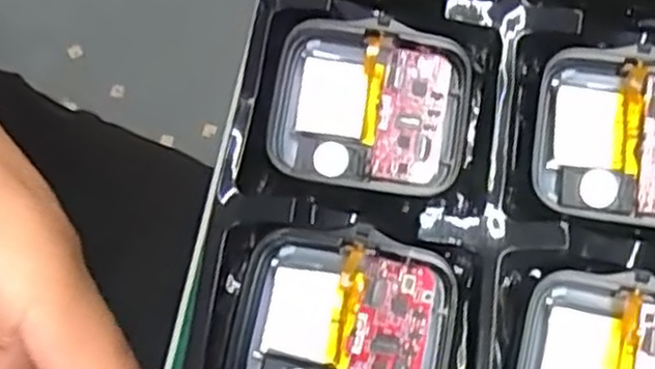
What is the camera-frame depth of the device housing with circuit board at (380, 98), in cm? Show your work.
Edges: (271, 108), (468, 108)
Actual size parallel to the image plane ~ 4.3 cm
Size in the image = 468 - 271 = 197 px
Focal length ~ 780 px
Depth = focal length * actual size / size in the image = 780 * 4.3 / 197 = 17.0 cm
